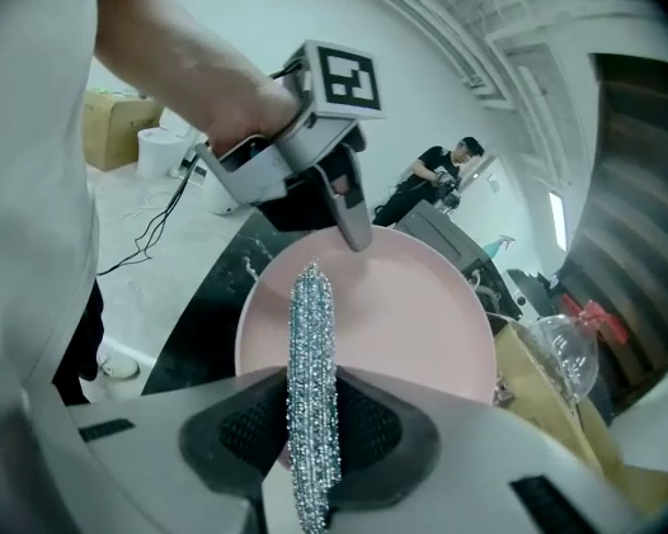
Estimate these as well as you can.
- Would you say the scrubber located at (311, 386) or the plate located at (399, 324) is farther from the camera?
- the plate
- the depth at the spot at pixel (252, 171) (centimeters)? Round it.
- 13 centimeters
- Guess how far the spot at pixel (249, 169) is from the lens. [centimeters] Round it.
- 12 centimeters
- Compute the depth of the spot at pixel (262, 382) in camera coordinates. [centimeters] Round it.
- 8 centimeters
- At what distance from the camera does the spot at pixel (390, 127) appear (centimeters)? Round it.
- 169 centimeters
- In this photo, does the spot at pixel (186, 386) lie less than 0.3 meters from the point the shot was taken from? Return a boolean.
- true
